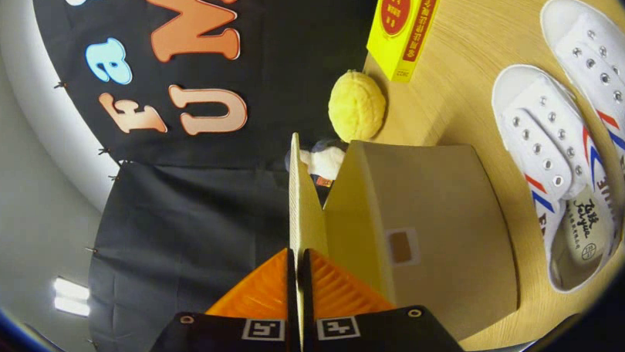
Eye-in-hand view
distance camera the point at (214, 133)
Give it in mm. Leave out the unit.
934
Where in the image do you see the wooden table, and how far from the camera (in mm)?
(486, 28), 174 millimeters
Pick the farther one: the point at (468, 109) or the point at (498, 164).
point at (468, 109)
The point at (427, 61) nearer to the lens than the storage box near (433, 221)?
No.
